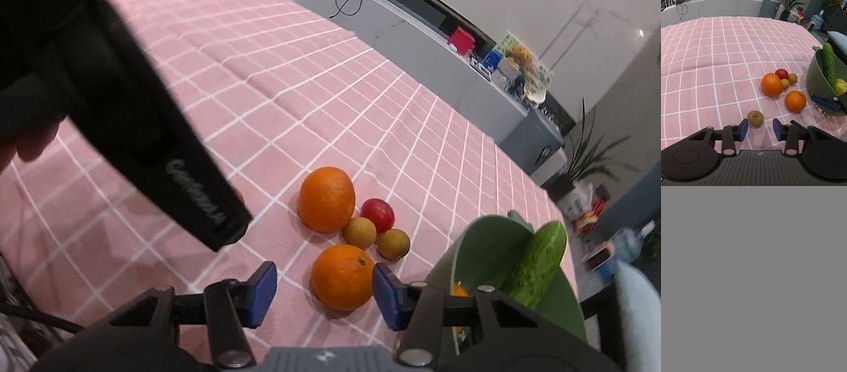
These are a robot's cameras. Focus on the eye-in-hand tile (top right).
Of the two, the small brown fruit located at (x=755, y=118) and the cucumber located at (x=828, y=64), the one nearest the camera is the small brown fruit.
A grasp on the small brown fruit located at (x=755, y=118) requires a jaw opening of about 1.1 inches.
The estimated depth of the yellow-green fruit located at (x=840, y=86) from the camera is 9.2 inches.
